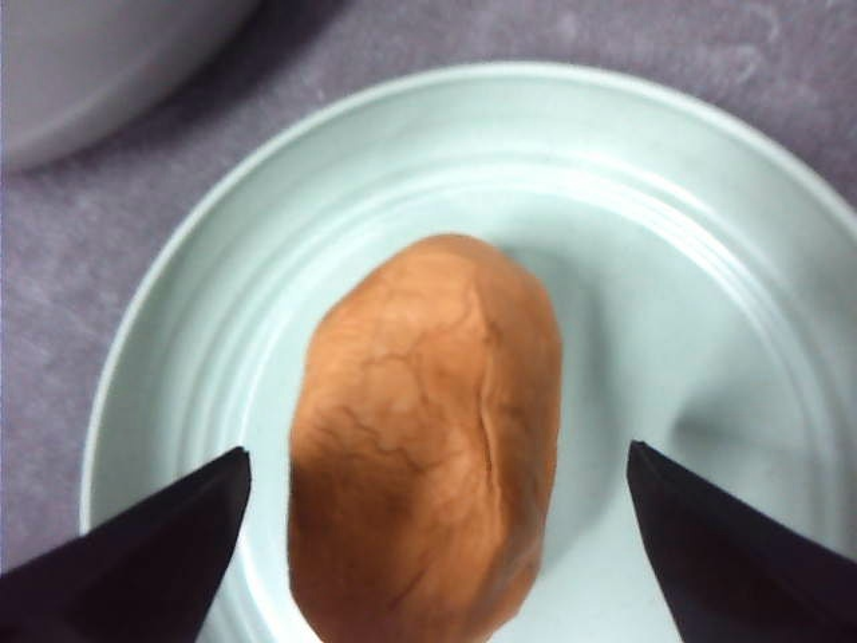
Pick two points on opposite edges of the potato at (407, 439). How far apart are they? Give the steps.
Actual span ≈ 5.4 cm
Opposite edges: (291, 436), (554, 443)
Apparent span = √((554 − 291)² + (443 − 436)²) = 263 px
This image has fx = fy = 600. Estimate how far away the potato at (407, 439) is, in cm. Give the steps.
Distance from the camera = focal length × actual span ÷ apparent span = 600 × 5.4 ÷ 263 = 12.3 cm
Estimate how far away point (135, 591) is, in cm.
8.4
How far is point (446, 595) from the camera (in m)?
0.107
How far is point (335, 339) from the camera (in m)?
0.121
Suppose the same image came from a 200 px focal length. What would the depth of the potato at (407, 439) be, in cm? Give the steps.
Distance from the camera = focal length × actual span ÷ apparent span = 200 × 5.4 ÷ 263 = 4.1 cm
